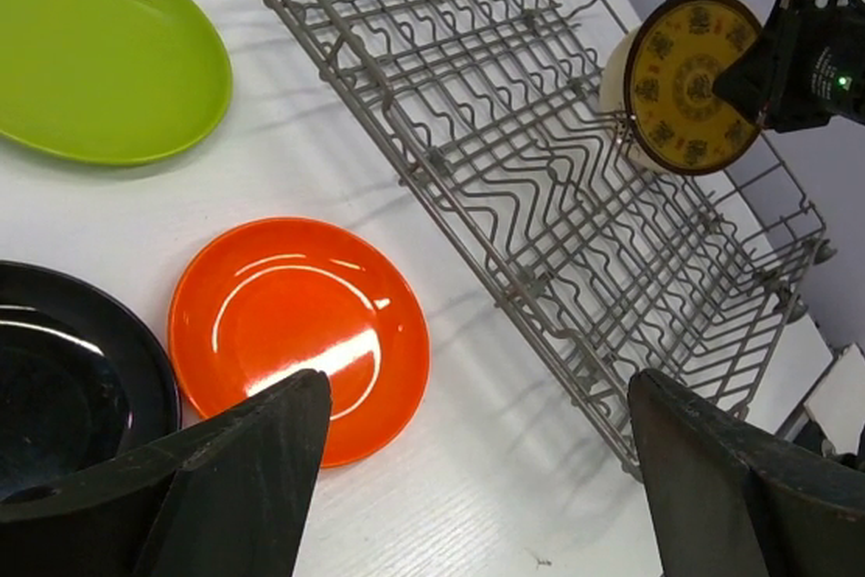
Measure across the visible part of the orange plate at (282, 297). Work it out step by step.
Actual size ≈ 14.9 cm
Opposite edges: (180, 285), (425, 385)
Size in the image = √((425 − 180)² + (385 − 285)²) = 265 px
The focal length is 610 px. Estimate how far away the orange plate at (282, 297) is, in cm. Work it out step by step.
Depth = focal length × actual size ÷ size in the image = 610 × 14.9 ÷ 265 = 34.3 cm
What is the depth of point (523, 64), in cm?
58.4
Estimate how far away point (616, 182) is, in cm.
61.1
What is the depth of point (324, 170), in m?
0.414
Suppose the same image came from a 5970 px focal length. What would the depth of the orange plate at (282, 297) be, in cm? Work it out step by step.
Depth = focal length × actual size ÷ size in the image = 5970 × 14.9 ÷ 265 = 335.7 cm
